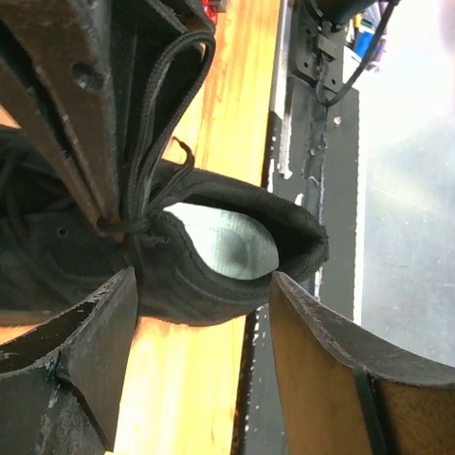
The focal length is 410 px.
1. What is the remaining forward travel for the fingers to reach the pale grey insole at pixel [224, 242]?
The pale grey insole at pixel [224, 242]: 80 mm.
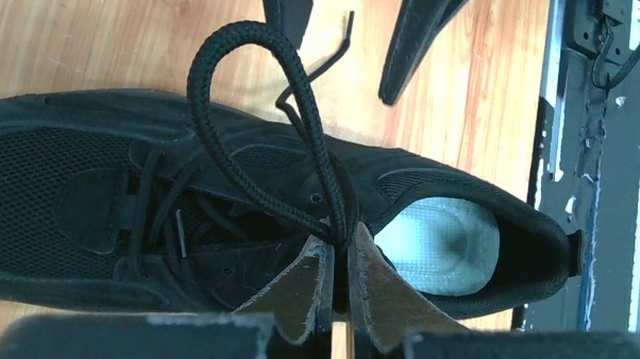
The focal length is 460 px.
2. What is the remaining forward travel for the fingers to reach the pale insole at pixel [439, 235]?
The pale insole at pixel [439, 235]: 50 mm.
